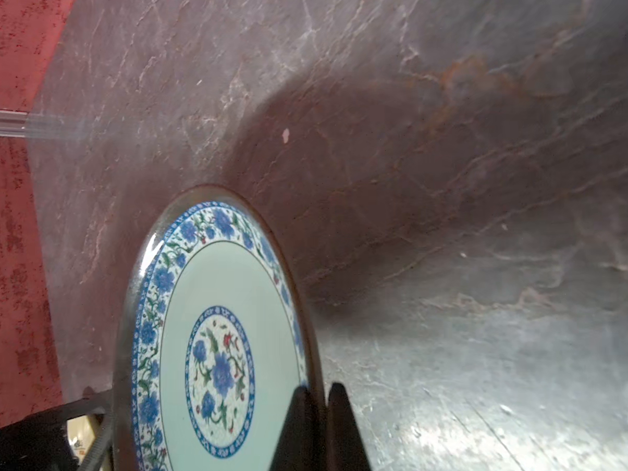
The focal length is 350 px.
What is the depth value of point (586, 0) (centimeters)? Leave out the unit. 10.5
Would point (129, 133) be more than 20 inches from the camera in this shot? No.
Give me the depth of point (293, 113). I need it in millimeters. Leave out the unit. 191
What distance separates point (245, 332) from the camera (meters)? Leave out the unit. 0.137
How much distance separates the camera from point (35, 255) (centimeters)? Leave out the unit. 67.4
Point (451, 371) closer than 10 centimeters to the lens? No.
